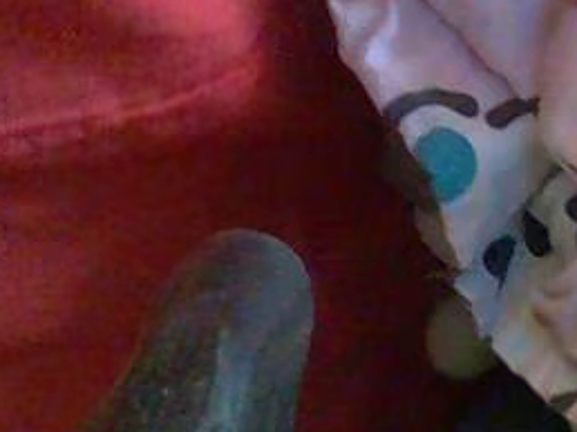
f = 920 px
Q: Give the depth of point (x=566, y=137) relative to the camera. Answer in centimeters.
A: Approx. 29.6 cm.
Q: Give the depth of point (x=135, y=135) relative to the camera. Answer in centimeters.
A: Approx. 32.0 cm.
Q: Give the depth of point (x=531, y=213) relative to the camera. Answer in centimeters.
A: Approx. 34.1 cm.
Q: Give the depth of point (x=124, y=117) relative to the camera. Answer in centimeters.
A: Approx. 31.1 cm.
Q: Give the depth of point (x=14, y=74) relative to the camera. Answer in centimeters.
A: Approx. 27.1 cm.
